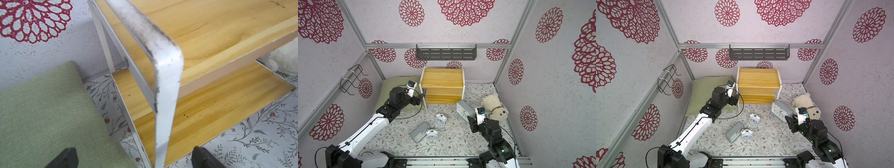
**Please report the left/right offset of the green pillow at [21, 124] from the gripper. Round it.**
Left: 22 cm.

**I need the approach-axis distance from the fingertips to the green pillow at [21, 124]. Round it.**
14 cm.

